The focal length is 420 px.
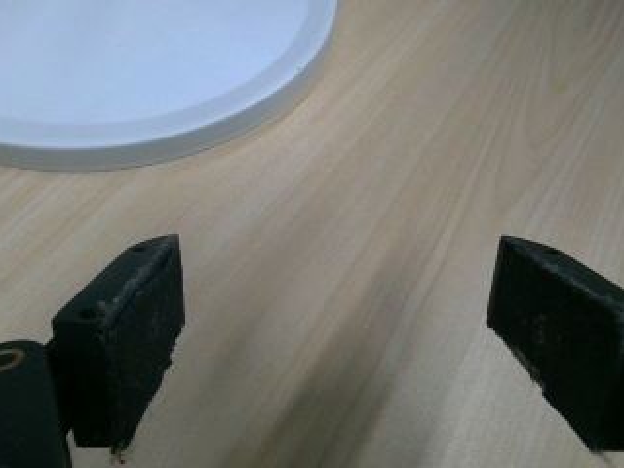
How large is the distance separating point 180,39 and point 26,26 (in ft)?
0.197

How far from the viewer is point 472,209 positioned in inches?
6.50

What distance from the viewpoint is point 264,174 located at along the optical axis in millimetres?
159

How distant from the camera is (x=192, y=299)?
0.436ft

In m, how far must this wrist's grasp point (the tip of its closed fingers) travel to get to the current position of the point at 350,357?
0.036

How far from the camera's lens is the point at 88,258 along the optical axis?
0.134m

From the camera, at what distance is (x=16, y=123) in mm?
142

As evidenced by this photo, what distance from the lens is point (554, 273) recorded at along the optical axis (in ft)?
0.250

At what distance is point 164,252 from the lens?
8.7 cm

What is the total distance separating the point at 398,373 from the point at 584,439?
0.215ft

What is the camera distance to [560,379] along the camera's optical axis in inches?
2.94

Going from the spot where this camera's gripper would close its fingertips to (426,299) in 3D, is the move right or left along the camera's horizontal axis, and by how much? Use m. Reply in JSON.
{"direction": "right", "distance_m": 0.032}

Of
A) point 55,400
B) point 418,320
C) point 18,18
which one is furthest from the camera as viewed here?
point 18,18

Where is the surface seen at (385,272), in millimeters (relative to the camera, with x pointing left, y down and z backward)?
(-25, 13, -147)

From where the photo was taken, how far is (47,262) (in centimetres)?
13.2

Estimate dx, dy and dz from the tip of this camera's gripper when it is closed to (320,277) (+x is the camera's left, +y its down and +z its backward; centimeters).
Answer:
(0.4, 0.7, -2.9)

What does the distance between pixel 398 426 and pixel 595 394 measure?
6.8cm

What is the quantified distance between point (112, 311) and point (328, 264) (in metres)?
0.087

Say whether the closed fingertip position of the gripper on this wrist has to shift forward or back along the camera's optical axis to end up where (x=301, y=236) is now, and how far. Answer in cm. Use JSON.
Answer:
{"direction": "forward", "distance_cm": 3.5}

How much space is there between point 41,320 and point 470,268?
0.463 ft

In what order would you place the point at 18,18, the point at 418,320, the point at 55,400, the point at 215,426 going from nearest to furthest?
1. the point at 55,400
2. the point at 215,426
3. the point at 418,320
4. the point at 18,18

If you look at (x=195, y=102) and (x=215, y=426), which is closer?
(x=215, y=426)

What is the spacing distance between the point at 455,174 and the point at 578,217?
52 millimetres

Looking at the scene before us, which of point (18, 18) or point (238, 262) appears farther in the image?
point (18, 18)

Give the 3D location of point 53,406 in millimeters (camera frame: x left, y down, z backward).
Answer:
(33, 22, -52)

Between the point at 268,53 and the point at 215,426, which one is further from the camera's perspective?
the point at 268,53

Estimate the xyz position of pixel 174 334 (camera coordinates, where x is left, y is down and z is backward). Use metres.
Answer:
(0.030, 0.022, -0.090)
